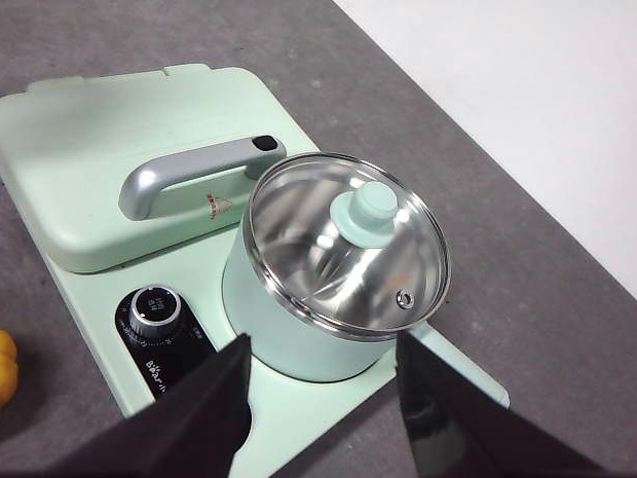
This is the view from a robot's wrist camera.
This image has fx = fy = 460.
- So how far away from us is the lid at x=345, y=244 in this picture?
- Approximately 32.5 centimeters
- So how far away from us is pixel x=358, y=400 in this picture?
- Approximately 35.8 centimeters
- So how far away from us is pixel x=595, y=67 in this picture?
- Approximately 60.1 centimeters
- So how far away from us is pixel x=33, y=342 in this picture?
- Approximately 35.3 centimeters
